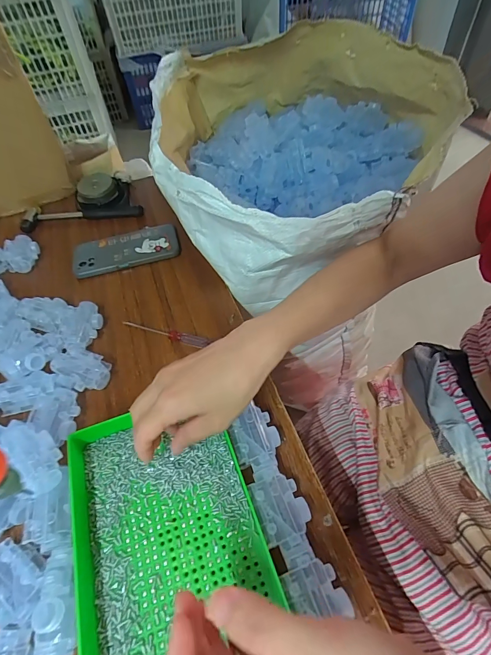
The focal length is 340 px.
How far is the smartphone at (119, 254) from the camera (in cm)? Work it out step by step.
Opposite edges: (72, 264), (178, 238)
Actual span across the line of sight ~ 17.5 cm
Span in the image = sqrt((178 - 72)**2 + (264 - 238)**2) = 109 px
Depth = focal length * actual span / span in the image = 340 * 17.5 / 109 = 54.6 cm
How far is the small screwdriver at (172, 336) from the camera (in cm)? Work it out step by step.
Opposite edges: (124, 321), (207, 346)
Actual span across the line of sight ~ 11.2 cm
Span in the image = sqrt((207 - 124)**2 + (346 - 321)**2) = 87 px
Depth = focal length * actual span / span in the image = 340 * 11.2 / 87 = 43.8 cm
